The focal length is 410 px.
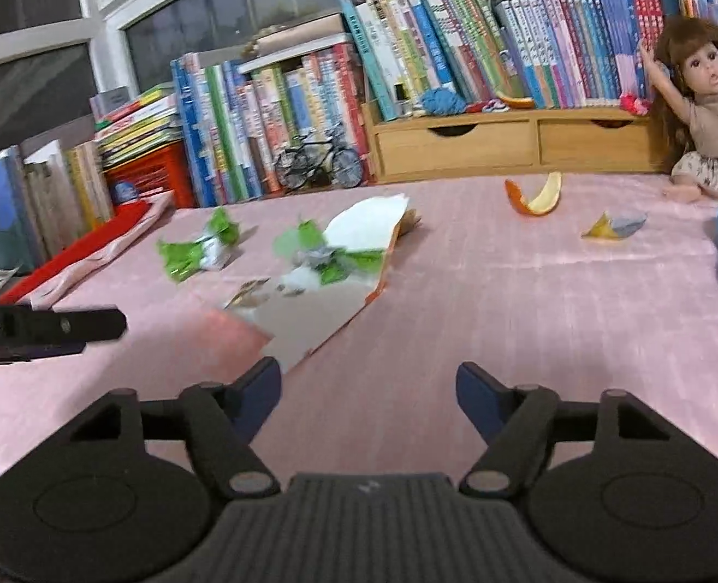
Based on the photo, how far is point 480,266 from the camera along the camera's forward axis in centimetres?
33.8

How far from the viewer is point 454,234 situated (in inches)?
15.72

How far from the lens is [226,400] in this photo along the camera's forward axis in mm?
95

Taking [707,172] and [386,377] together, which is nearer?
[386,377]

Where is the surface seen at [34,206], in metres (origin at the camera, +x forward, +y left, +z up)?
(0.555, 0.594, 0.144)

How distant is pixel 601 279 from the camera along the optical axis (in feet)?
0.918

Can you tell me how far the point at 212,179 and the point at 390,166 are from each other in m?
0.344

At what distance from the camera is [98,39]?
788 mm

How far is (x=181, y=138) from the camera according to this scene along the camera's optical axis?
2.240 feet

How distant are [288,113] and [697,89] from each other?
0.638 meters

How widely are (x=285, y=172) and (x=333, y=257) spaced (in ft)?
1.316

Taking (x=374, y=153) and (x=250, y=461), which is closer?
(x=250, y=461)

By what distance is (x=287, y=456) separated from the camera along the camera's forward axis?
21.1 cm

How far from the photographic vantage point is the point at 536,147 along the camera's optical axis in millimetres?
525

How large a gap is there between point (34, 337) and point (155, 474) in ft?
0.475

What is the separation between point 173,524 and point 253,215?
0.593 m

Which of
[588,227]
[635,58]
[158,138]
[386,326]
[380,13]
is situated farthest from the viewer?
[158,138]

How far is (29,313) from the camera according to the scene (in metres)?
0.142

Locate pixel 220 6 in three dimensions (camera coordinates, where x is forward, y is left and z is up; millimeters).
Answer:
(791, 356, 704)

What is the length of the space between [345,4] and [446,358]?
572mm

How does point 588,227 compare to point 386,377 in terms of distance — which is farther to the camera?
point 588,227

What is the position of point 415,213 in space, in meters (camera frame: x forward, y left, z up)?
(0.440, -0.062, 0.086)

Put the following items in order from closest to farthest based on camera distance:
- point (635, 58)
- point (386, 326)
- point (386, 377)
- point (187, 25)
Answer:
point (386, 377), point (386, 326), point (635, 58), point (187, 25)
